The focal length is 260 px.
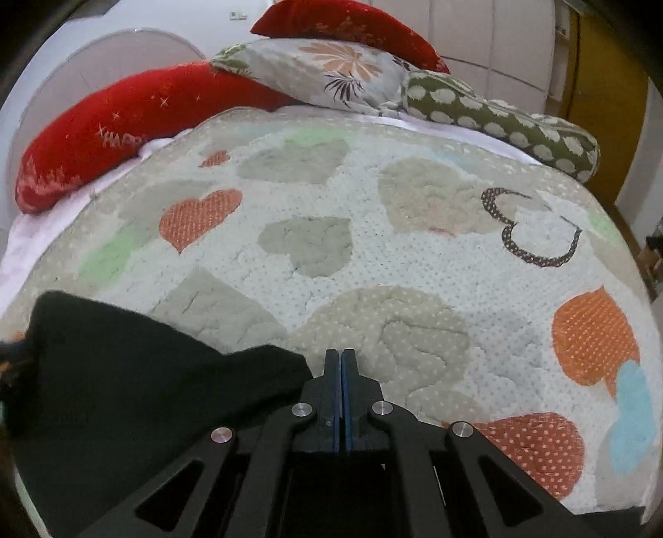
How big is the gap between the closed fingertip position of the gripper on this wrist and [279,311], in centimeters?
4.2

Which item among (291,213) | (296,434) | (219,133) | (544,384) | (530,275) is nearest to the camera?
(296,434)

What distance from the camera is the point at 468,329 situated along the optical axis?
12.4 cm

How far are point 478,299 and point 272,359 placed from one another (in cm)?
12.0

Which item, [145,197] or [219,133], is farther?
[219,133]

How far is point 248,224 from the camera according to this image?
18.7cm

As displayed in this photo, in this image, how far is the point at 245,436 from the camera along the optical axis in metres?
0.066

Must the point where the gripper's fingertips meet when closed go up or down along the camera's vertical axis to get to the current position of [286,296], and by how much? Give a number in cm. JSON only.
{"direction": "up", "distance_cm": 3.5}

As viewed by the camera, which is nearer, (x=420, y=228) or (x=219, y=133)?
(x=420, y=228)

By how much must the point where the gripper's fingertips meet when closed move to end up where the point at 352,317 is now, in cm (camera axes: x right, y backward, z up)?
(0.9, -0.4, 2.4)

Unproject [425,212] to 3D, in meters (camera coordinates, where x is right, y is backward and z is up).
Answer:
(0.073, -0.187, 0.064)

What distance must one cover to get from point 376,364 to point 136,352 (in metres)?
0.121

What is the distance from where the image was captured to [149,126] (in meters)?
0.373

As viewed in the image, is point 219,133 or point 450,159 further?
point 219,133

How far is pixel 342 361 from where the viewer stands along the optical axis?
4.30 inches

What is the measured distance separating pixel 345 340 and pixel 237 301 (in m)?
0.067

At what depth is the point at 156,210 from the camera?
0.221m

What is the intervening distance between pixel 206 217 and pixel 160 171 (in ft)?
0.657

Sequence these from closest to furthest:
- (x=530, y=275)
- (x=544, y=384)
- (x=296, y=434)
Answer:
(x=296, y=434) → (x=544, y=384) → (x=530, y=275)

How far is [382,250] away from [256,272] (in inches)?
3.22

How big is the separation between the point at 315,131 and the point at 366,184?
151mm

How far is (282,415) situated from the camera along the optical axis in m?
0.072

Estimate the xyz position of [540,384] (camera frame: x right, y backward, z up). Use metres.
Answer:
(0.112, -0.098, -0.049)

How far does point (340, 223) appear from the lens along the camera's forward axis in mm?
182

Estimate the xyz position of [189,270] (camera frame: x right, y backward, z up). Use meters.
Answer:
(-0.102, -0.161, 0.017)

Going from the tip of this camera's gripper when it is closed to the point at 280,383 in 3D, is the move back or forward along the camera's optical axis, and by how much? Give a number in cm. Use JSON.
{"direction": "back", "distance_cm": 3.1}

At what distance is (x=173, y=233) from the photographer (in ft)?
0.628
